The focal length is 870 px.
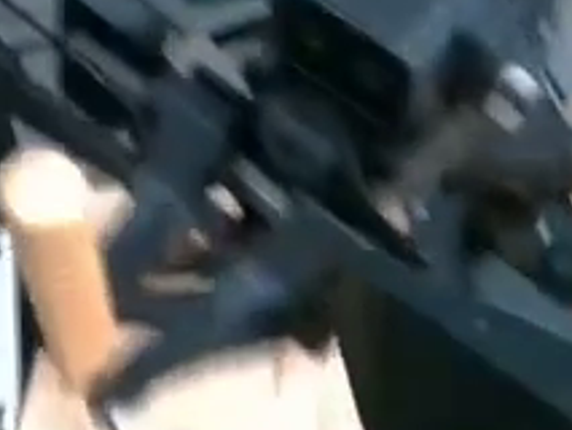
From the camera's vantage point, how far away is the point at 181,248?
0.801 ft

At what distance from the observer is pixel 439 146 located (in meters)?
0.26

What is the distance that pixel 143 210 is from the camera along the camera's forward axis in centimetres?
23.9

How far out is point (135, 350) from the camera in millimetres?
216

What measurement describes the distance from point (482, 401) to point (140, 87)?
21.5 cm

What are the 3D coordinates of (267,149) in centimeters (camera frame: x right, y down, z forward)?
(-0.6, -1.9, 26.0)

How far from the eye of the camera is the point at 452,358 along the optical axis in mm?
86

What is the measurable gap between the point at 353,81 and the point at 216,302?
0.232 ft

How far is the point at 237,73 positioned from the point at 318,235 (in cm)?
5.9

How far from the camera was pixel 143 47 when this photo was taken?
0.27 m

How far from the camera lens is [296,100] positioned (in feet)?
0.85

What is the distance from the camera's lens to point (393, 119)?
0.25 meters

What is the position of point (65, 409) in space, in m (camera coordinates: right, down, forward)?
(-0.163, 0.144, 0.637)

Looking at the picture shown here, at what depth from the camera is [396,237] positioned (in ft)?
0.85

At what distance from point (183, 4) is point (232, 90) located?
0.80m

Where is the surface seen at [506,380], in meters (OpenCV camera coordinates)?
(0.017, 0.013, 0.079)
